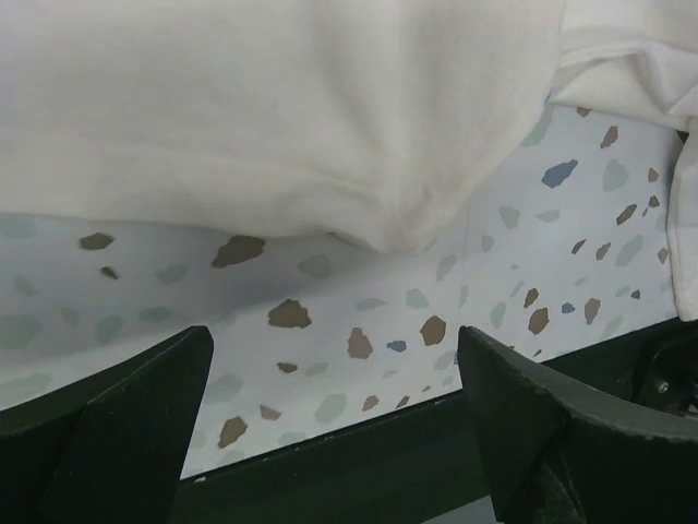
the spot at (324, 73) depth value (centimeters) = 14.3
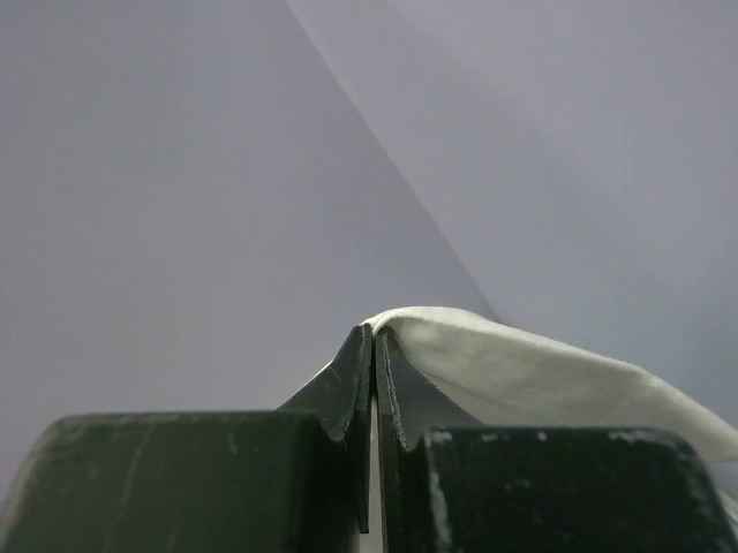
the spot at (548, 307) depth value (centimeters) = 69.5
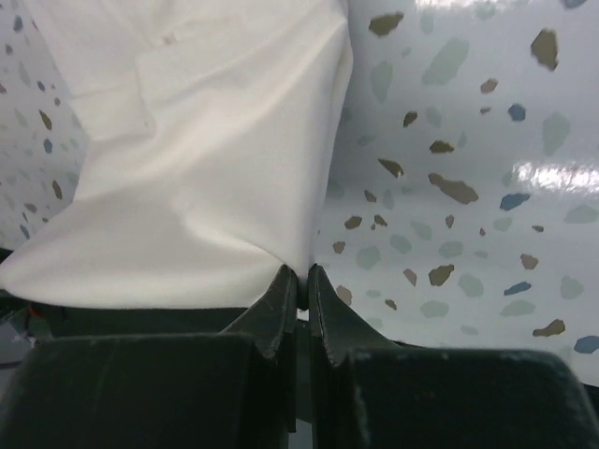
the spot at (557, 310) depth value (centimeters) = 22.4
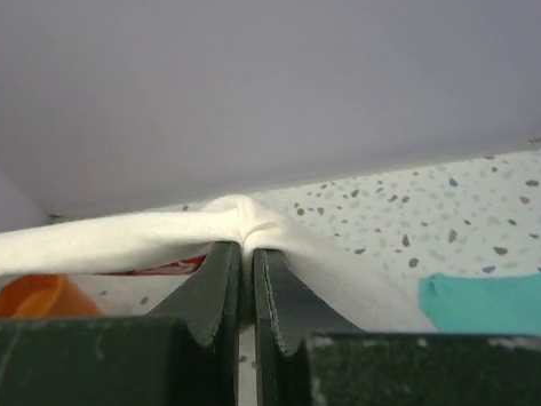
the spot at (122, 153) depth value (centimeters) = 95.3
